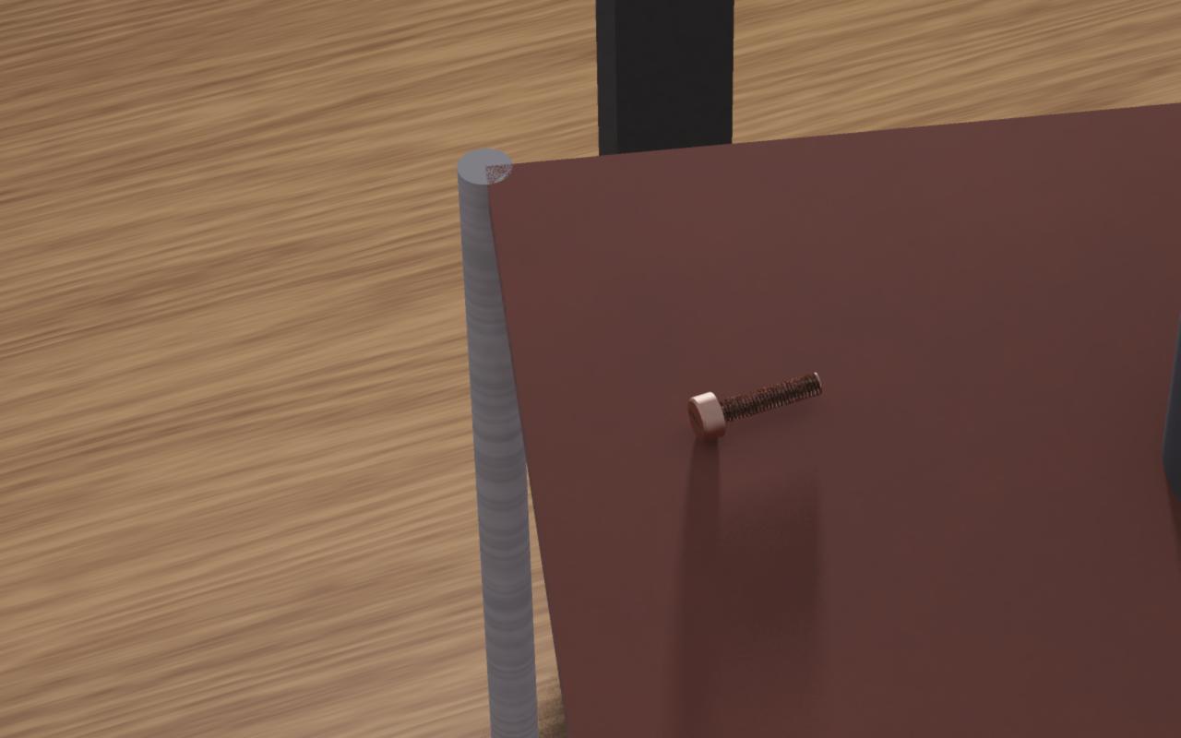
the surface at (926, 122) or the bolt near (746, 404) in front = bolt near (746, 404)
the surface at (958, 117) or the surface at (999, 327) in front = surface at (999, 327)
the surface at (78, 267) or the surface at (579, 320) in front = surface at (579, 320)
